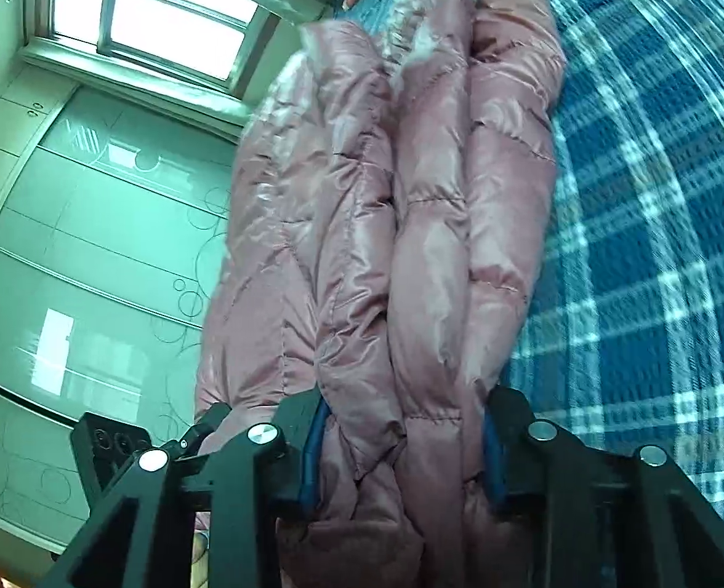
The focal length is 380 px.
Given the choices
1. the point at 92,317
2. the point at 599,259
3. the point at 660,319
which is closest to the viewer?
the point at 660,319

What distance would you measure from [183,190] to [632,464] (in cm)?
253.9

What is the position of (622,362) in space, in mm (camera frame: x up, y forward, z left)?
(-21, 88, -73)

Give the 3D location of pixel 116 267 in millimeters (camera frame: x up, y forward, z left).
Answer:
(124, 1860, 1425)

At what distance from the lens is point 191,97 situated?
6.565ft

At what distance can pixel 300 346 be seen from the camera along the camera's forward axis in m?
0.126

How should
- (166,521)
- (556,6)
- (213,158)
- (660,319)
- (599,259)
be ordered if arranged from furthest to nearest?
1. (213,158)
2. (556,6)
3. (599,259)
4. (660,319)
5. (166,521)

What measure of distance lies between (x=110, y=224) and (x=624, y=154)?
242.4 centimetres

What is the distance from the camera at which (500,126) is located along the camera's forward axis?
11.4 cm

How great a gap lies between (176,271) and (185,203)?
452 millimetres

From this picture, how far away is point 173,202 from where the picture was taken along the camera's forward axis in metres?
2.127

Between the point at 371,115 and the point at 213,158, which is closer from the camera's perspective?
the point at 371,115

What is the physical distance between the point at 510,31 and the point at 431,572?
0.201 meters

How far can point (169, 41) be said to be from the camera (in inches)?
71.52

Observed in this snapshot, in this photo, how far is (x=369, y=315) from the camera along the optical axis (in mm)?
108

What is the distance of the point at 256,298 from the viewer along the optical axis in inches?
5.75

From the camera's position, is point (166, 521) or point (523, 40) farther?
point (523, 40)

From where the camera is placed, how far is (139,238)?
196.9 centimetres

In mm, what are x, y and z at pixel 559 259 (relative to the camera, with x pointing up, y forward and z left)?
(11, 118, -68)

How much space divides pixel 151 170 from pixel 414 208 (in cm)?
253.1

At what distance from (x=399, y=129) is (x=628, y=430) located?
0.126 meters

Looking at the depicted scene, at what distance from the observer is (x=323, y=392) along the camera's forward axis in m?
0.103

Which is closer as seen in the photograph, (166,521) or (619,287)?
(166,521)
